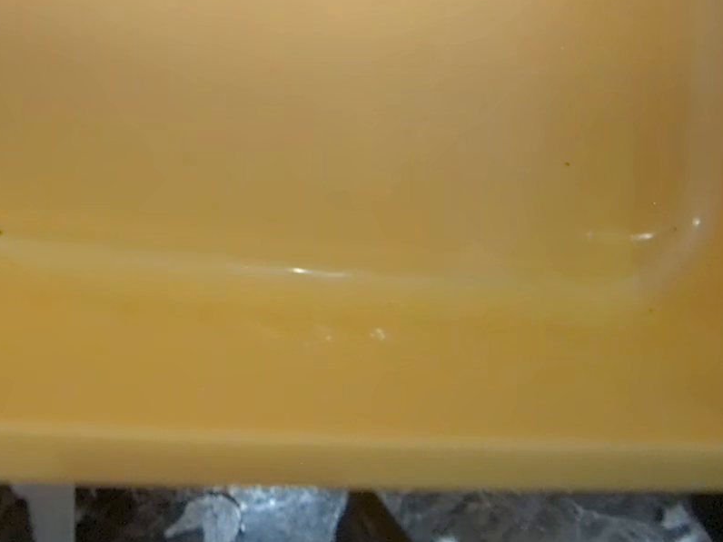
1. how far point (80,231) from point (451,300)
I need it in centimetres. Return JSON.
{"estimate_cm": 8.2}
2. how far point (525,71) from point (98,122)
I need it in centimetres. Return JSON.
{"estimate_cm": 9.9}
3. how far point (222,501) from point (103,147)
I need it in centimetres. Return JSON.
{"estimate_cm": 7.3}
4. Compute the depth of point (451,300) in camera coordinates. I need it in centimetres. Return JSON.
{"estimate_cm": 14.9}
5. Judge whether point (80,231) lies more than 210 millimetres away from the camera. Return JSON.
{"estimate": false}
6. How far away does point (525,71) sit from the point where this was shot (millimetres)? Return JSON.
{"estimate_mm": 153}
